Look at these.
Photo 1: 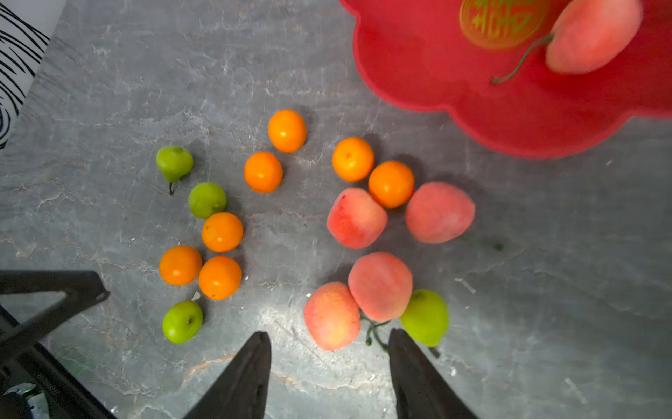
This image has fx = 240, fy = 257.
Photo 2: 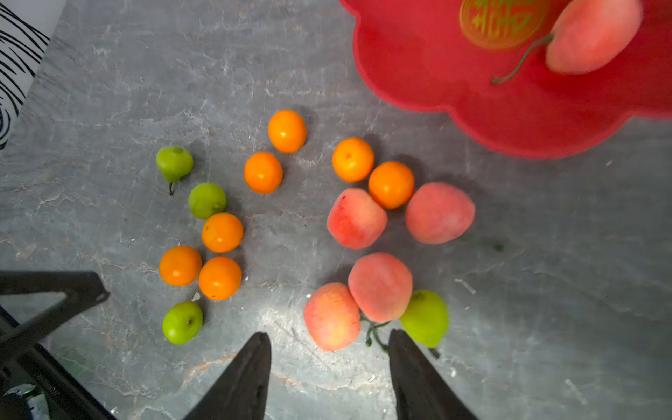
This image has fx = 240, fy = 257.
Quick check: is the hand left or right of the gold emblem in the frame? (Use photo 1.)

left

